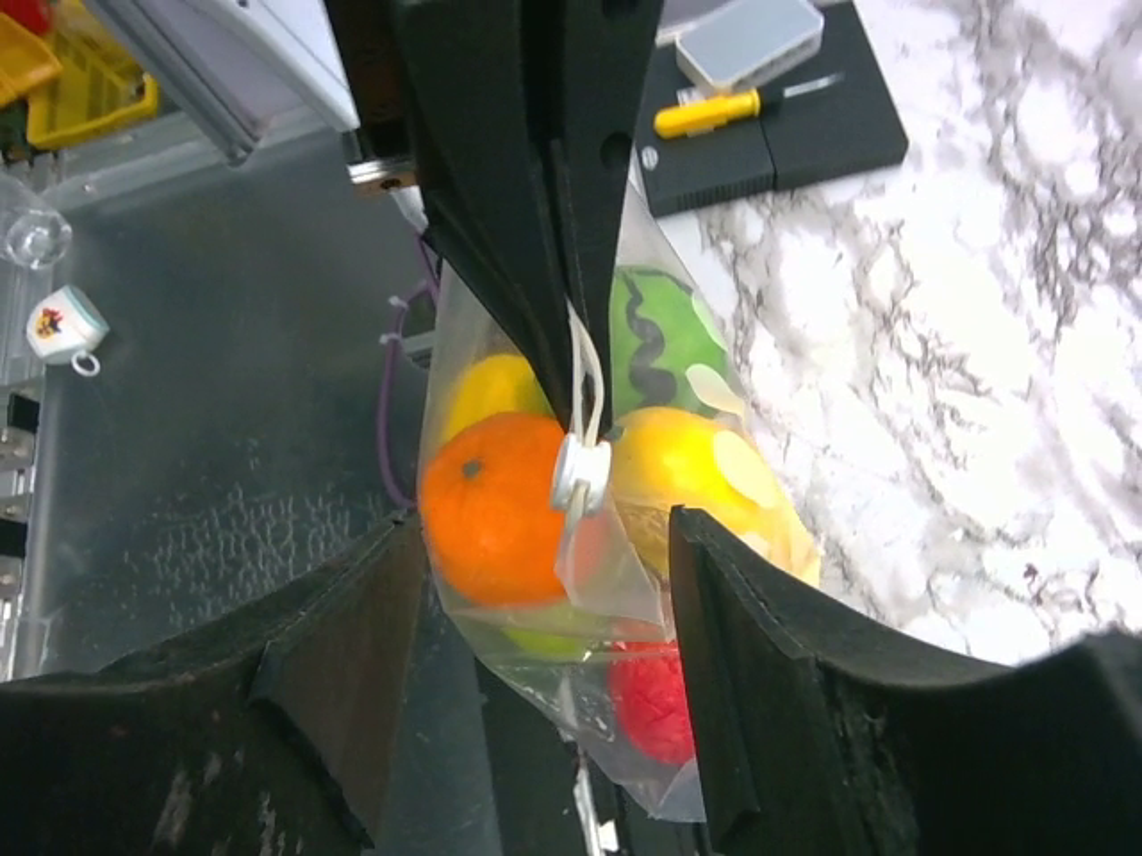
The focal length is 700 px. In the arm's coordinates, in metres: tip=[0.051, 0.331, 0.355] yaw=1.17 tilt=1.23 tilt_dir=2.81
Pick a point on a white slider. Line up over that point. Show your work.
White slider: pixel (579, 473)
Spot straight below the gripper: (665, 639)
Gap right in the picture ≈ 0.001 m
Gap up in the picture ≈ 0.021 m
Picture right, in the arm's axes = (cos(yaw), sin(yaw)) = (cos(1.17), sin(1.17)) = (0.390, 0.921)
Picture up, in the arm's axes = (-sin(yaw), cos(yaw)) = (-0.921, 0.390)
Move = gap right × picture right + gap up × picture up = 0.001 × (0.390, 0.921) + 0.021 × (-0.921, 0.390) = (-0.019, 0.009) m
Target = tip + move = (0.051, 0.331) + (-0.019, 0.009) = (0.032, 0.340) m
Distance to move = √((-0.019)² + 0.009²) = 0.021 m
Lined up to begin with (within 0.02 m)? 0.021 ≥ 0.02, so no
